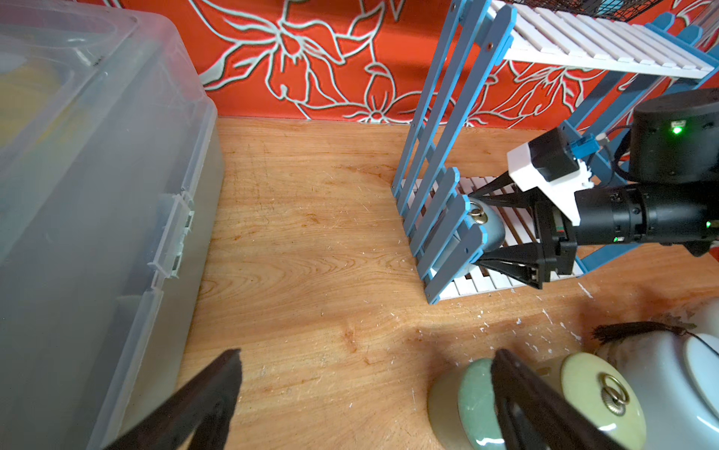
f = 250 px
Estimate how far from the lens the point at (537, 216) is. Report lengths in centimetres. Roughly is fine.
Approximately 29 cm
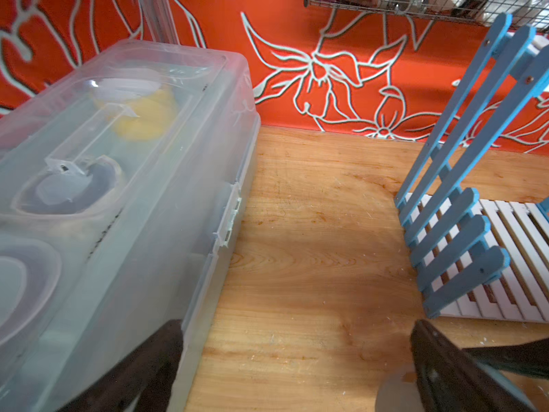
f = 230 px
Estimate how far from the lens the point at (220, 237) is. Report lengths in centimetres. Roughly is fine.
Approximately 26 cm
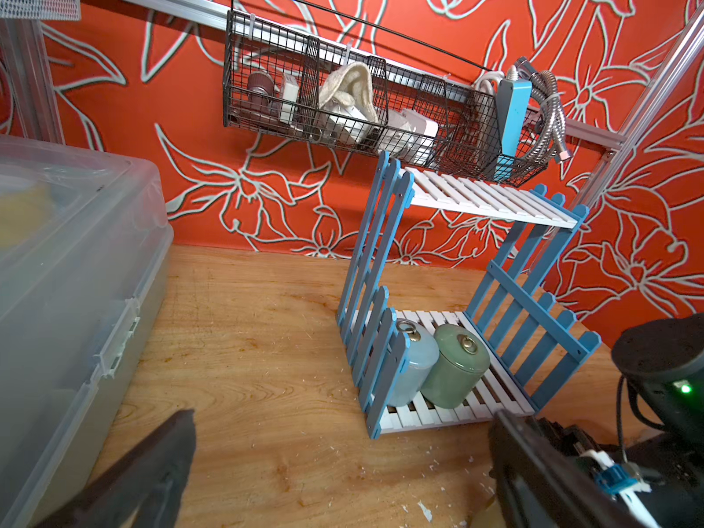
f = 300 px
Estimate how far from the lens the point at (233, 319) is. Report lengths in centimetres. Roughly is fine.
Approximately 48 cm
